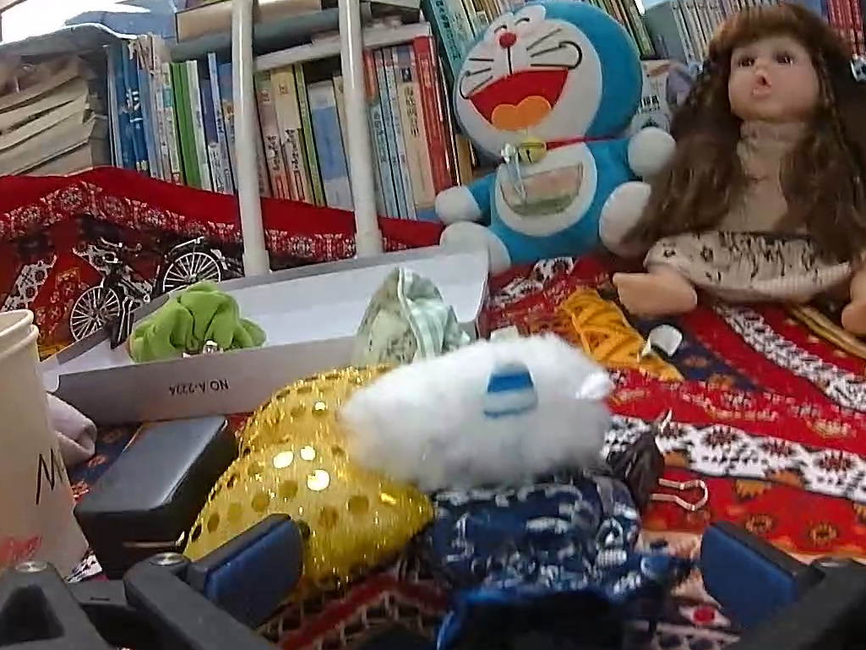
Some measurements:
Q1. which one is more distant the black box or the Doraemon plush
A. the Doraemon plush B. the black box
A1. A.

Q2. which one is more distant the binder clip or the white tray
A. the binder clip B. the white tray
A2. B.

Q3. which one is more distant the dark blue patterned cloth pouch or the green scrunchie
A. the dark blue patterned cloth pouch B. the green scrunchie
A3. B.

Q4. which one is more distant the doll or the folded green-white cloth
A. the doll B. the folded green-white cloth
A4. A.

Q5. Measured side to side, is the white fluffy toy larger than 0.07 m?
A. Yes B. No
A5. B.

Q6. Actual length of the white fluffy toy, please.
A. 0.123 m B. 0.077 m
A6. B.

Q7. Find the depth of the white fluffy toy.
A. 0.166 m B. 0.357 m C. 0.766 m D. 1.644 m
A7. A.

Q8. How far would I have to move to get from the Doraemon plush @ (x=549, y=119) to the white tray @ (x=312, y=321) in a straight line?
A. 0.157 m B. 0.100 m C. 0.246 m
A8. C.

